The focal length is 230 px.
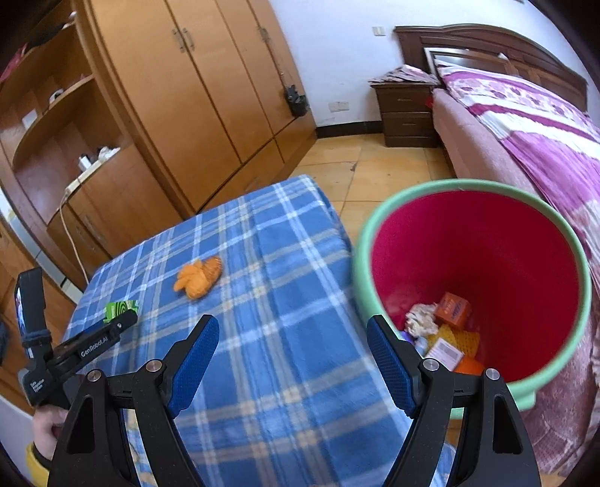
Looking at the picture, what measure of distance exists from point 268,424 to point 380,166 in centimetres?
156.0

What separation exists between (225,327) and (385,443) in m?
0.178

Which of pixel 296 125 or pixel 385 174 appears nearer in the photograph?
pixel 385 174

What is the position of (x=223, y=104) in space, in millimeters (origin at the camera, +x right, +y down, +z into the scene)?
(-352, -753, 931)

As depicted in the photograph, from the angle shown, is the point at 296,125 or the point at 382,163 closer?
the point at 382,163

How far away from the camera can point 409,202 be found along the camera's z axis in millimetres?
233

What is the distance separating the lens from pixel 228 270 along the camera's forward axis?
0.274 metres

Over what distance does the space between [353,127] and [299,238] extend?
1.992 metres

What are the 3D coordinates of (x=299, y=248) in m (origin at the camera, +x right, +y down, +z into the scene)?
(0.006, -0.009, 0.261)

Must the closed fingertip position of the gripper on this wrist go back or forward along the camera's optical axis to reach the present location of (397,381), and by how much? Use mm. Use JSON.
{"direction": "back", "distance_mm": 57}

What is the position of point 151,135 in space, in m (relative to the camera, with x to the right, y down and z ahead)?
(-0.527, -0.447, 0.646)

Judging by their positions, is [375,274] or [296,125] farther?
[296,125]

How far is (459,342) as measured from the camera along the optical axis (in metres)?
0.289

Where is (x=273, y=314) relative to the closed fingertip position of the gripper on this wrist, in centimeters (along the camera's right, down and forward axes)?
(-2.1, 1.7, 8.3)

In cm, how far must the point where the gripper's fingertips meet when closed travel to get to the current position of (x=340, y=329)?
6.7

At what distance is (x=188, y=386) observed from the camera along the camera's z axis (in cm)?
7.3

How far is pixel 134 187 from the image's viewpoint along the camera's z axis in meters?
0.694

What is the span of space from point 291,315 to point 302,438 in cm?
10.9

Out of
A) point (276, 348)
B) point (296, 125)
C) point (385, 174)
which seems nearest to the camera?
point (276, 348)

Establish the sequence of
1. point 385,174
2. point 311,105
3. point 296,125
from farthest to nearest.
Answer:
point 311,105 > point 296,125 > point 385,174

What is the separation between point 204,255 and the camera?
0.314 meters

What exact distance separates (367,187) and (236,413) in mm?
1320

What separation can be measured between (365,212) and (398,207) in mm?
948

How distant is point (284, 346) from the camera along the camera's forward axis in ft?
0.610

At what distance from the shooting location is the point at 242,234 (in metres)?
0.318

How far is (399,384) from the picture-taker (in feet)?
0.230

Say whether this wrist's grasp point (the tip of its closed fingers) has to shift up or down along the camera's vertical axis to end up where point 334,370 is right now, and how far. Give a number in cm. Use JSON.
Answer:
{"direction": "down", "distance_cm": 4.9}
